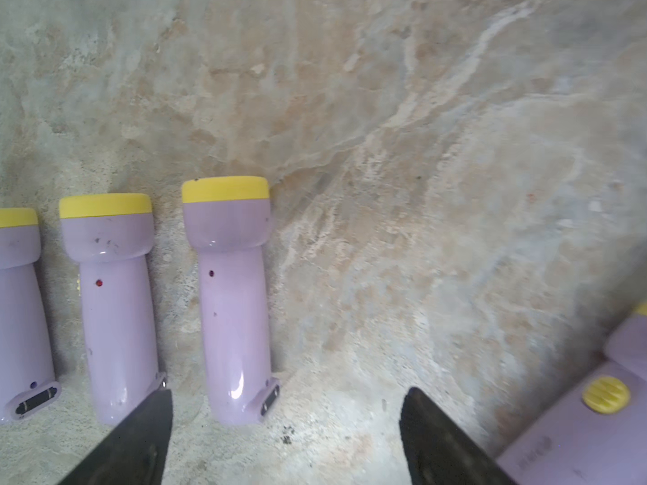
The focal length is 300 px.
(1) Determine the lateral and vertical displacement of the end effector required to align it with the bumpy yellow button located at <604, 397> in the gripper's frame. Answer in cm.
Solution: Right 14.5 centimeters; down 3.8 centimeters
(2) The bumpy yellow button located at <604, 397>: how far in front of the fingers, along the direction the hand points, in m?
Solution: About 0.028 meters
